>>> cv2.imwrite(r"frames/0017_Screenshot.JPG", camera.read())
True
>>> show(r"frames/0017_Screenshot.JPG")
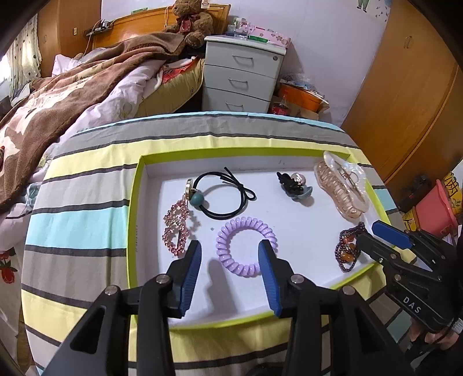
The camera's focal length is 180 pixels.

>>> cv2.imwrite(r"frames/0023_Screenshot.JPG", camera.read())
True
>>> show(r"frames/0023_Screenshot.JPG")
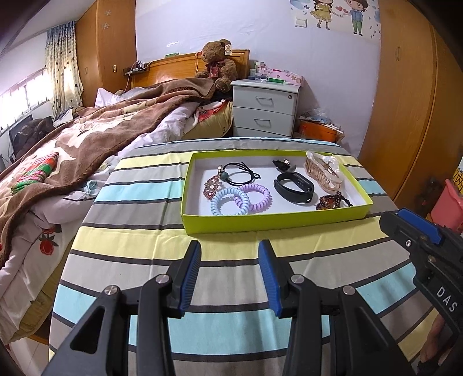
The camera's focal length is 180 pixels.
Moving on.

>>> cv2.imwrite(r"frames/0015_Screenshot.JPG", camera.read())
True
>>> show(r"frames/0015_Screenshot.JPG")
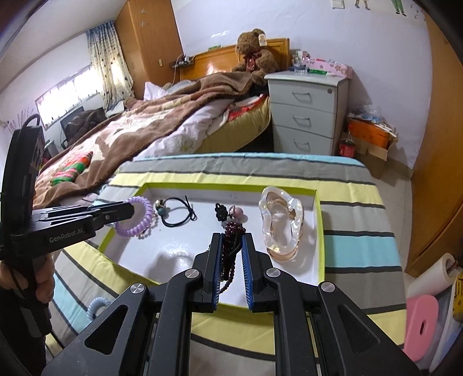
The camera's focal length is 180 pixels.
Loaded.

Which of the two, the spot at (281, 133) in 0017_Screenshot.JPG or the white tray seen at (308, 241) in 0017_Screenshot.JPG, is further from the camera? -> the spot at (281, 133) in 0017_Screenshot.JPG
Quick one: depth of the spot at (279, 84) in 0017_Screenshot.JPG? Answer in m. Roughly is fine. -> around 0.94 m
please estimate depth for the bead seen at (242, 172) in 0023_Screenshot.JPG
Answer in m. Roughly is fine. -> around 0.30 m
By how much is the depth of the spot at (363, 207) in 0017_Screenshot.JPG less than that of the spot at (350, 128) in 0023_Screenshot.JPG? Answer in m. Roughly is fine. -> 0.96 m
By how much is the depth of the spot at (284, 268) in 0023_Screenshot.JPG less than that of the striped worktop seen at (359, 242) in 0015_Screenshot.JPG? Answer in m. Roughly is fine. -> 0.09 m
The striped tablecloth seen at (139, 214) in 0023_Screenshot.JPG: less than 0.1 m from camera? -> nope
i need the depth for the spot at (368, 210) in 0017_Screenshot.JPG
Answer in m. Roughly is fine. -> around 0.19 m
